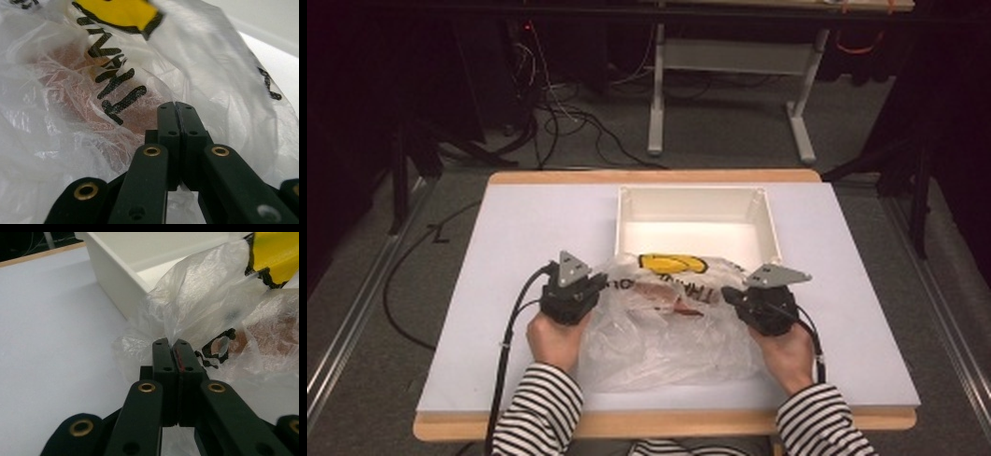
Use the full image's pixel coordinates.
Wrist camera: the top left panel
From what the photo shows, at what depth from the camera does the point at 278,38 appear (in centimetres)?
25.5

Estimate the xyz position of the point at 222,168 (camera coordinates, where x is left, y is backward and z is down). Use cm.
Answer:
(-2.3, -6.3, 1.8)

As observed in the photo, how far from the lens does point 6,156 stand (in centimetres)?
16.2

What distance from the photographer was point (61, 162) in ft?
0.526

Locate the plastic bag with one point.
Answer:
(52, 115)

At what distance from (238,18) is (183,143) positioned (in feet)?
0.855

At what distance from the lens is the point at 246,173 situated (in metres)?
0.060

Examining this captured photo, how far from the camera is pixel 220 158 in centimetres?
6.8

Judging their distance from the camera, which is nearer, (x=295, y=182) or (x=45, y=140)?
(x=295, y=182)

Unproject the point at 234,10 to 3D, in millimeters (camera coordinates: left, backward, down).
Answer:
(-117, -271, -138)

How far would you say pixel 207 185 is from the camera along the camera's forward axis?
70 mm

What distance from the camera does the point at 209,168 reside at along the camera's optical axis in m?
0.067

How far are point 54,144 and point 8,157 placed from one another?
34mm

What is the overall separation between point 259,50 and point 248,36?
27mm

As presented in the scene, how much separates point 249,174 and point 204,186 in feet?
0.065

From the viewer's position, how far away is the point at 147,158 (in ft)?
0.228

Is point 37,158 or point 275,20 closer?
point 37,158

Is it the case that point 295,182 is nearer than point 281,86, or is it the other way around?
point 295,182
